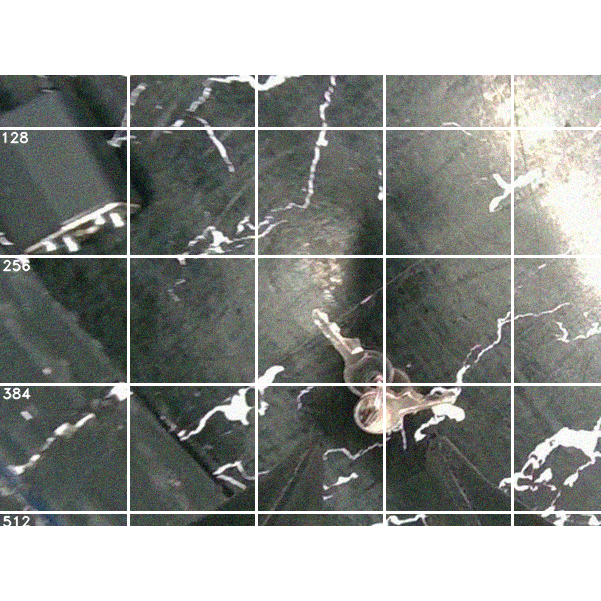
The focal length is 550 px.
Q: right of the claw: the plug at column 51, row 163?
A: No.
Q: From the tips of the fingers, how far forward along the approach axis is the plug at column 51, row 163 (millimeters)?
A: 53 millimeters.
